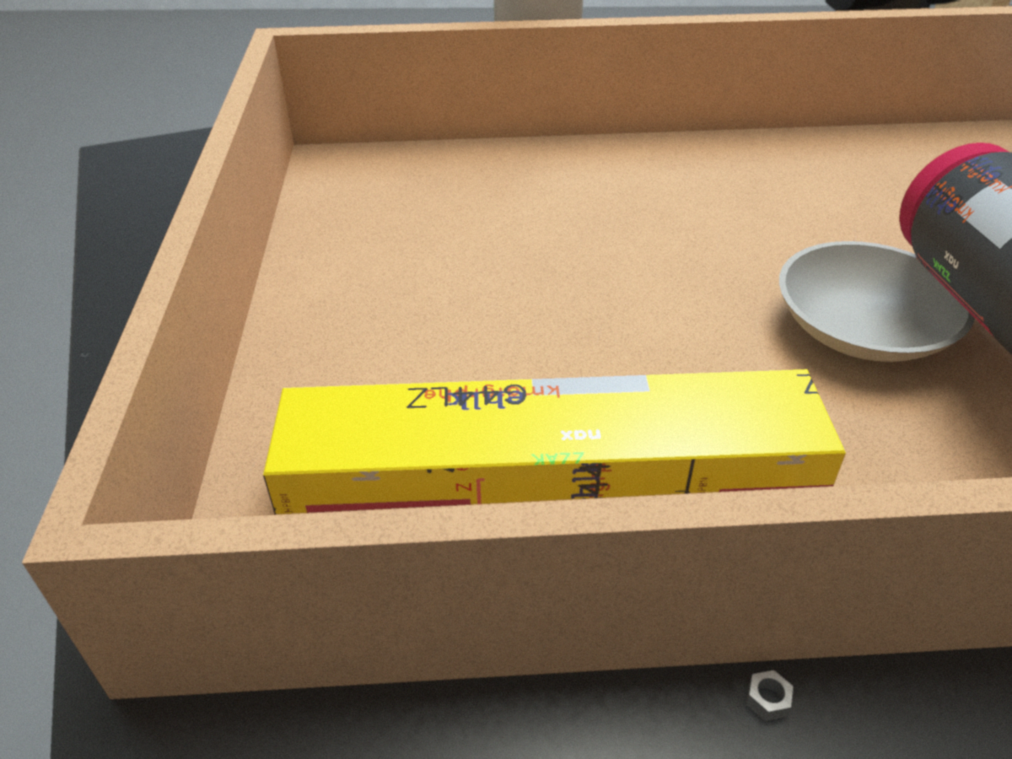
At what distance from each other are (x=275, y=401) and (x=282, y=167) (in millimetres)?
205

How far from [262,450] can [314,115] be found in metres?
0.281

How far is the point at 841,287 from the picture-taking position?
43.4cm

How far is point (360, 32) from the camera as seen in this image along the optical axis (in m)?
0.522

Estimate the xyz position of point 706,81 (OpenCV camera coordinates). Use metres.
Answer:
(0.130, -0.194, 0.555)

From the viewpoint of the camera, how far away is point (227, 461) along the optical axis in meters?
0.356

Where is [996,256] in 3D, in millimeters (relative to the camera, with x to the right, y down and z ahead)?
(194, -49, 338)

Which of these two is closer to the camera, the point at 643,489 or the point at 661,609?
the point at 661,609

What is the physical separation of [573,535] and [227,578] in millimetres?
99

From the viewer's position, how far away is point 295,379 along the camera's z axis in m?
0.394

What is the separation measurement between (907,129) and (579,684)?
0.469m

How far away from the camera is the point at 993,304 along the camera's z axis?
33.8 cm

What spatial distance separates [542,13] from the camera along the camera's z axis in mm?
550

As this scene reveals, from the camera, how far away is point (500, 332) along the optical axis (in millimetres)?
418

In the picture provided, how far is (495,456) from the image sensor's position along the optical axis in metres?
0.306

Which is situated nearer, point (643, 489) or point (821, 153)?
point (643, 489)

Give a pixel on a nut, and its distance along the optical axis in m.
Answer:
(775, 686), 0.279 m

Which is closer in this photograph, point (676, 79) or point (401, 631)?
point (401, 631)
